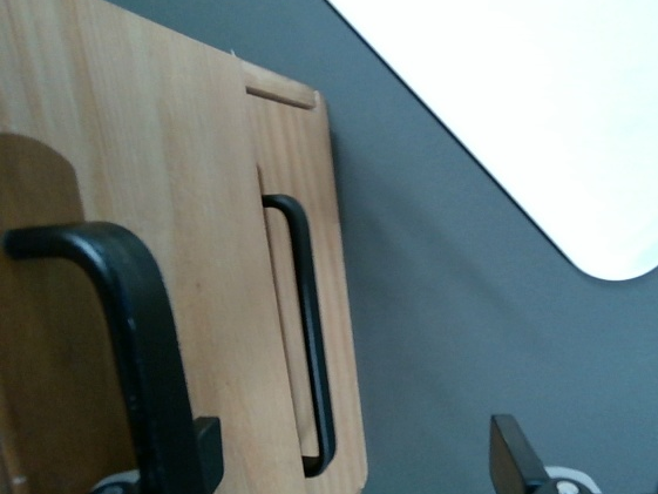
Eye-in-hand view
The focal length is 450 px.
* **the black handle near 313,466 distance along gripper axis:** 10 centimetres
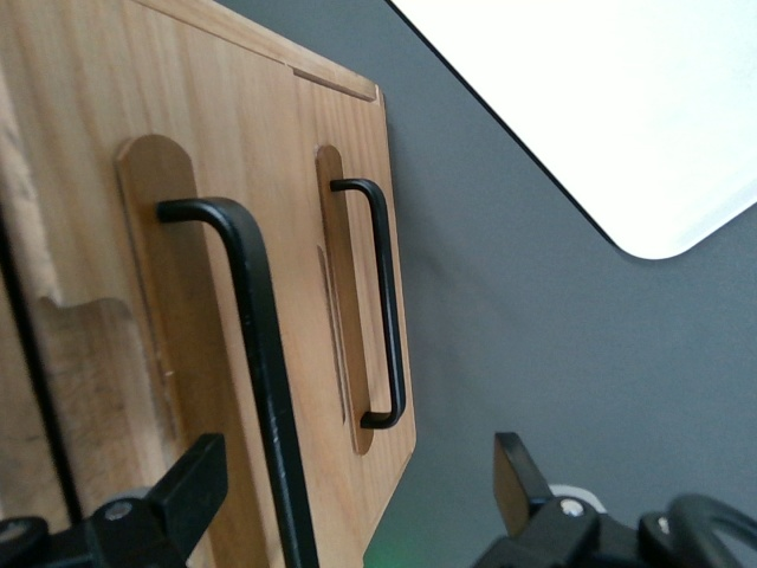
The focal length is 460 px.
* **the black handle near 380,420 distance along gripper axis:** 15 centimetres
